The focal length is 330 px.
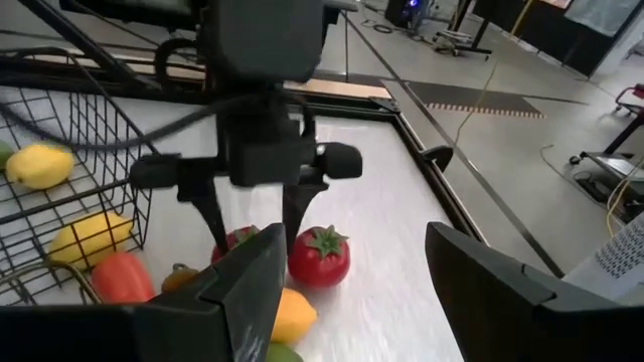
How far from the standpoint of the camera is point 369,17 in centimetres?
505.4

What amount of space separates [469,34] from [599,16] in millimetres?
1849

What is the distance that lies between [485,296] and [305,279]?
0.290 meters

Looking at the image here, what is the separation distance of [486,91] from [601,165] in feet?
4.910

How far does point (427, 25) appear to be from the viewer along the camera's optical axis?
4.911 m

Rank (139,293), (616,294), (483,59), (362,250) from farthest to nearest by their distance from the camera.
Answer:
(483,59) → (616,294) → (362,250) → (139,293)

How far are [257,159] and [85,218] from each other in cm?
19.9

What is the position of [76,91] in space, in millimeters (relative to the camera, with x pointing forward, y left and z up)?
(549, 424, 157)

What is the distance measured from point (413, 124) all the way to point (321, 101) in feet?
6.814

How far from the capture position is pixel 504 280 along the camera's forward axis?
0.066 meters

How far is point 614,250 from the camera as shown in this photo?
1.244 metres

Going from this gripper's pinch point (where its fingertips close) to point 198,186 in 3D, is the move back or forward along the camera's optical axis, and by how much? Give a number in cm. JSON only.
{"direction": "forward", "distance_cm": 14.8}

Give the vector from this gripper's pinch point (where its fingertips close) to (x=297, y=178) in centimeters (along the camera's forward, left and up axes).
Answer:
(11.9, 3.0, 2.2)

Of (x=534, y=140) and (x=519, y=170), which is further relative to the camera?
(x=534, y=140)

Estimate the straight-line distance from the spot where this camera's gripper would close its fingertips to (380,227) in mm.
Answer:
376

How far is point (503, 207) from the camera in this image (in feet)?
6.796

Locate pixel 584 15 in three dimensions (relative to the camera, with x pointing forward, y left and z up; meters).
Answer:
(4.795, -3.838, 2.491)

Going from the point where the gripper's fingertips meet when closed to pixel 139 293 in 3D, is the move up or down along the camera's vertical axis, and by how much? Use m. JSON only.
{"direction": "down", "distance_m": 0.084}

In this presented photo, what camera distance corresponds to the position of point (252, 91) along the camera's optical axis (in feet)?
0.799

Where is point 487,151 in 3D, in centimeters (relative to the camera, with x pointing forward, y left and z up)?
(260.1, -129.6, 25.4)

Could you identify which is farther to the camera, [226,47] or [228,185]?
[228,185]

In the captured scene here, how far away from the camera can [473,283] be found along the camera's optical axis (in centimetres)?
7.6

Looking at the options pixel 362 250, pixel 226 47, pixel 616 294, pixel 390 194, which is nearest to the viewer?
pixel 226 47

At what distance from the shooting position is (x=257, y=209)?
451mm

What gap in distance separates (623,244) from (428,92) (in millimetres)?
2326

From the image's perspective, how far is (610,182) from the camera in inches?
100.43

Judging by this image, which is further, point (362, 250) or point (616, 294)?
point (616, 294)
